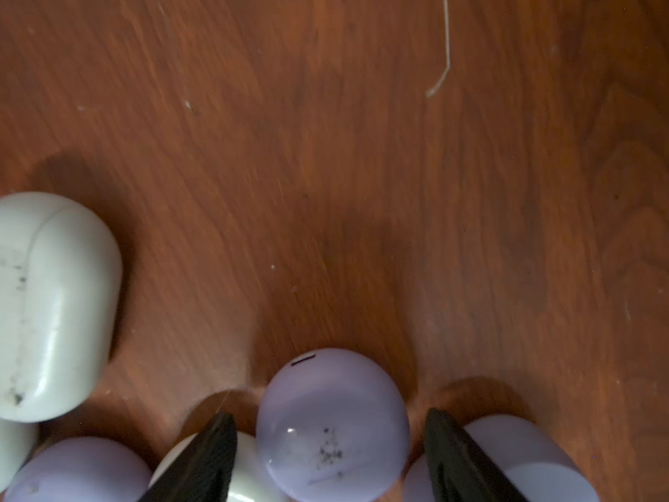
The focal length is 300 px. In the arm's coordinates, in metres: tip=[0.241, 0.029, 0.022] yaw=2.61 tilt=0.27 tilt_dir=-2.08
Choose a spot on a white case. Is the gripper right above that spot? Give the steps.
White case: at (244, 498)
Where the gripper would land: (336, 432)
Error right in the image ≈ -0.029 m
Error up in the image ≈ -0.018 m
Image right, in the arm's axes = (cos(yaw), sin(yaw)) = (cos(2.61), sin(2.61)) = (-0.862, 0.507)
Image up, in the arm's axes = (-sin(yaw), cos(yaw)) = (-0.507, -0.862)
Move = error right · image right + error up · image up = -0.029 · (-0.862, 0.507) + (-0.018) · (-0.507, -0.862) = (0.034, 0.001) m
New position = tip + move = (0.241, 0.029) + (0.034, 0.001) = (0.275, 0.030) m
Length of the move = √(0.034² + 0.001²) = 0.034 m
Lined up (within 0.02 m)? 0.034 ≥ 0.02, so no
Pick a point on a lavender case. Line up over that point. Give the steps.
Lavender case: at (332, 433)
Where the gripper would land: (336, 432)
Error right in the image ≈ -0.001 m
Error up in the image ≈ 0.006 m
Image right, in the arm's axes = (cos(yaw), sin(yaw)) = (cos(2.61), sin(2.61)) = (-0.862, 0.507)
Image up, in the arm's axes = (-sin(yaw), cos(yaw)) = (-0.507, -0.862)
Move = error right · image right + error up · image up = -0.001 · (-0.862, 0.507) + 0.006 · (-0.507, -0.862) = (-0.002, -0.006) m
New position = tip + move = (0.241, 0.029) + (-0.002, -0.006) = (0.239, 0.023) m
Length of the move = √((-0.002)² + (-0.006)²) = 0.006 m
Already lined up (within 0.02 m)? 0.006 < 0.02, so yes
